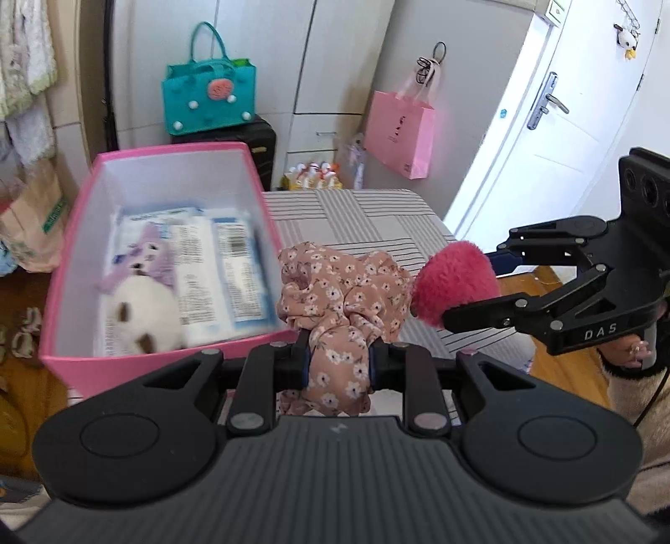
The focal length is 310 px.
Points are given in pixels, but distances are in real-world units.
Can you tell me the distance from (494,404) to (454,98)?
41.13 inches

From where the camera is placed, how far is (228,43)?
0.837 metres

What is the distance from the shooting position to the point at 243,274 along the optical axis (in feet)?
1.028

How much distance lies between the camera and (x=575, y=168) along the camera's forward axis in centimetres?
106.0

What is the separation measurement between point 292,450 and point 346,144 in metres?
1.431

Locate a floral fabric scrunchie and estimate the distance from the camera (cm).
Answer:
(344, 293), 15.7 cm

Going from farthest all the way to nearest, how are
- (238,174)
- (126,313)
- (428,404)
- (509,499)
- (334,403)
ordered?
(238,174), (126,313), (334,403), (428,404), (509,499)

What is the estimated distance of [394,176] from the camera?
4.001ft

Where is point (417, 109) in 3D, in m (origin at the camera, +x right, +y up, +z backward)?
(0.266, 0.494, -0.937)

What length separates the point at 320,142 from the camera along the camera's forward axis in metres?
1.352

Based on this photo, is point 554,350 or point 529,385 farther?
point 554,350

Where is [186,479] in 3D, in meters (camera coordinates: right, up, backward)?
(-0.025, -0.037, -0.038)

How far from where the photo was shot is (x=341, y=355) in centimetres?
11.8

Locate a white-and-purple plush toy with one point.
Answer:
[142, 309]

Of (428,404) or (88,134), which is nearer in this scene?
(428,404)

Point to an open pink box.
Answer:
(63,268)

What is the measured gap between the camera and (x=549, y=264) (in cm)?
20.3

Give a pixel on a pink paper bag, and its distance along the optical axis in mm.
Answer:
(399,132), 1048 mm

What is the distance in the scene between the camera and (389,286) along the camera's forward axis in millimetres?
169

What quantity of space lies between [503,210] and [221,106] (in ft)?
3.540

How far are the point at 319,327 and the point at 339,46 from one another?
4.091 ft
